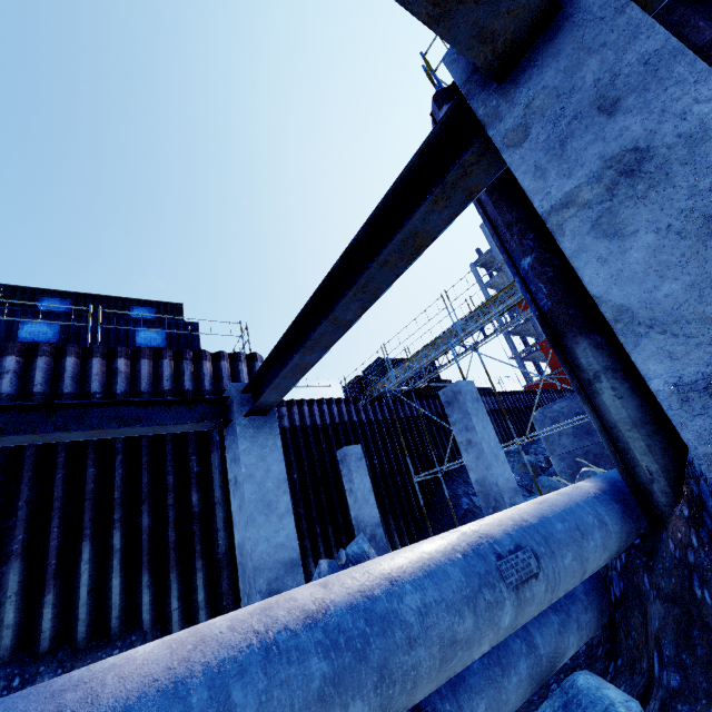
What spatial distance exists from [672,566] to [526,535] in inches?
54.1

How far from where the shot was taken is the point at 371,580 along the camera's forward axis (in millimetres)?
1938

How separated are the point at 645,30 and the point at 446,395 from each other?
7.38 m

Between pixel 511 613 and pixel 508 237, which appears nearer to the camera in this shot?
pixel 511 613

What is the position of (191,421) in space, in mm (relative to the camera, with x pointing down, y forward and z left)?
(893, 4887, 2252)

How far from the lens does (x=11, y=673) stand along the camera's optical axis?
18.5 feet

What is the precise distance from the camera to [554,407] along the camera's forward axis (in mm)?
12008

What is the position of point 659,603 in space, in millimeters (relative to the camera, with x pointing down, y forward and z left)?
(2004, 2883, -2455)

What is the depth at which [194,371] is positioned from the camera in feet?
32.6

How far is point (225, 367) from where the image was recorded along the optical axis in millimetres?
10312

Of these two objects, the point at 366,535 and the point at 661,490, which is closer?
the point at 661,490

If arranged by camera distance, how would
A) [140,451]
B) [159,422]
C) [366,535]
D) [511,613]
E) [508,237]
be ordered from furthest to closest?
1. [366,535]
2. [140,451]
3. [159,422]
4. [508,237]
5. [511,613]

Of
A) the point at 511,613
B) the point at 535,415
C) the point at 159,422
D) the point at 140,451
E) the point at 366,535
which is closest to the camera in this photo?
the point at 511,613

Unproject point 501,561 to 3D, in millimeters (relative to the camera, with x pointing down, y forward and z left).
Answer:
(1339, 2322, -947)

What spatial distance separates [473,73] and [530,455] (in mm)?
22702

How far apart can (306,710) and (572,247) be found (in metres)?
2.13

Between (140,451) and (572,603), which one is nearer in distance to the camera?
(572,603)

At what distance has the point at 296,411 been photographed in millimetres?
15484

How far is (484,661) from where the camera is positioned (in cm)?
257

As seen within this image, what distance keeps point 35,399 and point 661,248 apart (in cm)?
1028

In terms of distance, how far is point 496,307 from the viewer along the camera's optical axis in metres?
12.6

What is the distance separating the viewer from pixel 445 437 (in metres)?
19.8

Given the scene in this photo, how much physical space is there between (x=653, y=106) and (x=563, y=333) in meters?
2.89
